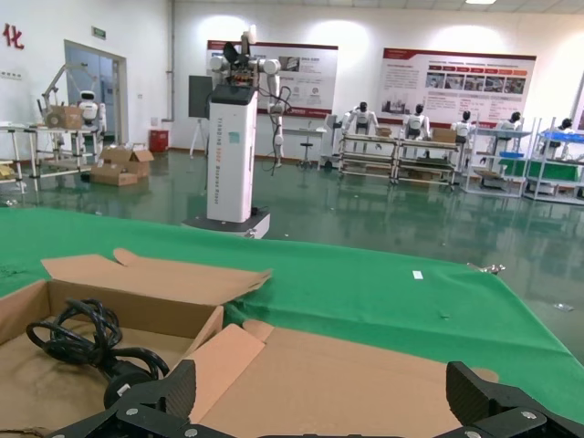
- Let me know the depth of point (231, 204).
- 2.60m.
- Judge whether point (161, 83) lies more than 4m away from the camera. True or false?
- True.
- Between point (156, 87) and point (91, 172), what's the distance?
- 2.87m.
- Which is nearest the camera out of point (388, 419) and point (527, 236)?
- Point (388, 419).
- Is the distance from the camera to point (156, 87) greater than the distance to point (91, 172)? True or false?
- True.
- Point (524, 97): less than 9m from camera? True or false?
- True.
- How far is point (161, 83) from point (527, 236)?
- 6.64m.
